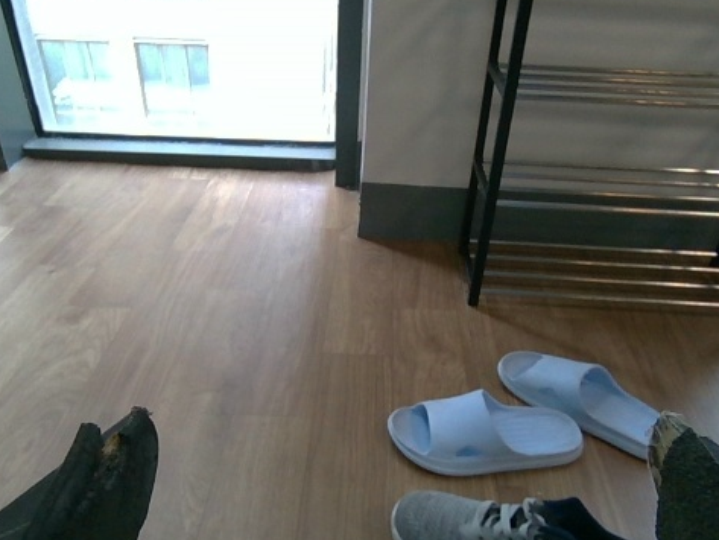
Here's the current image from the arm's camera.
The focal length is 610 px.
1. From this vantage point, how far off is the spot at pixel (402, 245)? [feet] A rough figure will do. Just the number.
4
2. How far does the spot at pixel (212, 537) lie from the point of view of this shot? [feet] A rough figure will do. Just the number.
2
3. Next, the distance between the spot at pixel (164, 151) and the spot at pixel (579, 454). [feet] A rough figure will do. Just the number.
4
